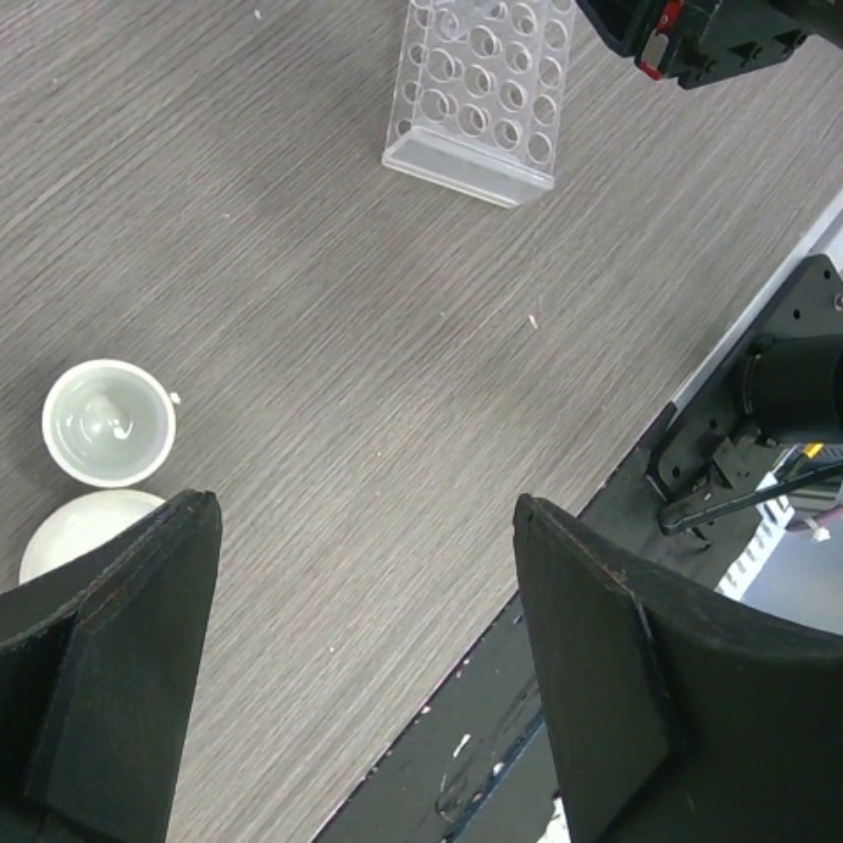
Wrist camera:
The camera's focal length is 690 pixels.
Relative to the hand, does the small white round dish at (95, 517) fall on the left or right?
left
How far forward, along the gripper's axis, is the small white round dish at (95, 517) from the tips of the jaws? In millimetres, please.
around 59 mm
